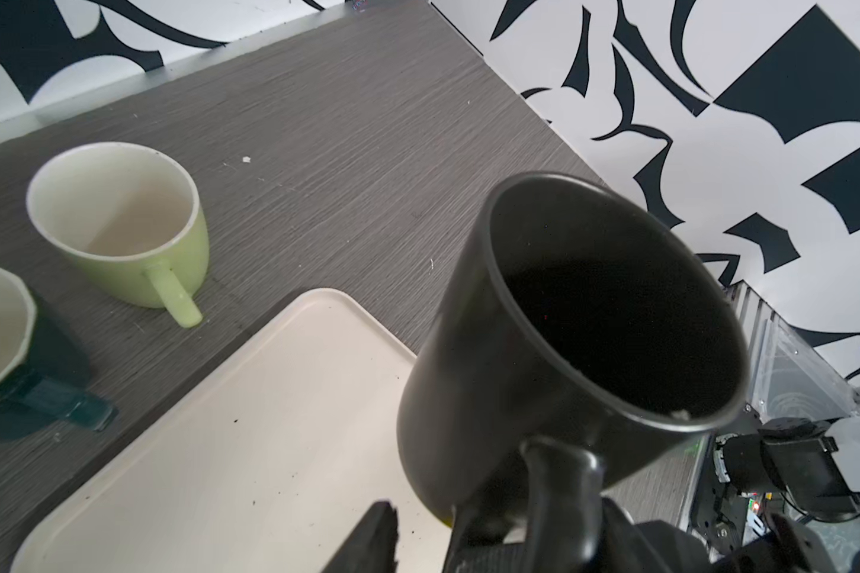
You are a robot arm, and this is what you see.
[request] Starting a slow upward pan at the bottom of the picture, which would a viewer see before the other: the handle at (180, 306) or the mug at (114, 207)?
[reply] The handle.
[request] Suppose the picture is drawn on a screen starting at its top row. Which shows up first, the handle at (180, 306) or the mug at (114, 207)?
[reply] The mug.
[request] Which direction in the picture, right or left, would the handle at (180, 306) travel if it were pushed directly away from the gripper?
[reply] Left.
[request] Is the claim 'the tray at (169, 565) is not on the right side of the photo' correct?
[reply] Yes.
